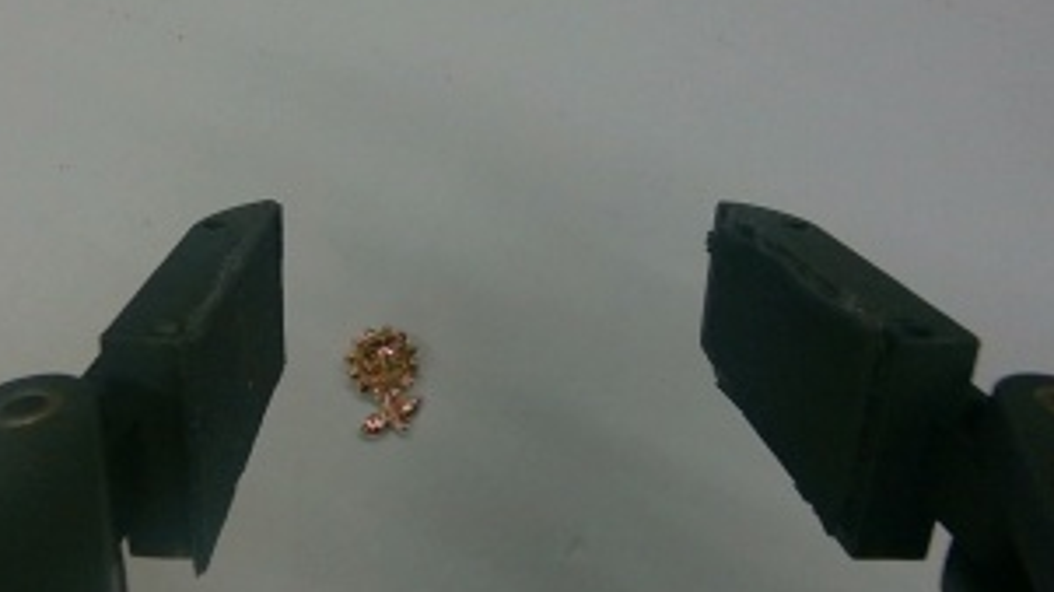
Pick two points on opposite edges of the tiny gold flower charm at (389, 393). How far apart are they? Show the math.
Actual size ≈ 2.1 cm
Endpoints: (373, 329), (398, 428)
Size in pixels = √((398 − 373)² + (428 − 329)²) = 102 px
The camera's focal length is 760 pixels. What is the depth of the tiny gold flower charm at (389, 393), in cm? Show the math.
Distance from the camera = focal length × actual size / size in pixels = 760 × 2.1 / 102 = 15.6 cm
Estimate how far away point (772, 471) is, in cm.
15.3
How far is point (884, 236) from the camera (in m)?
0.17
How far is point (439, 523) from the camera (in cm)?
14.7
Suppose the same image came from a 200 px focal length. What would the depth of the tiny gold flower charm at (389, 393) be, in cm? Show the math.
Distance from the camera = focal length × actual size / size in pixels = 200 × 2.1 / 102 = 4.1 cm
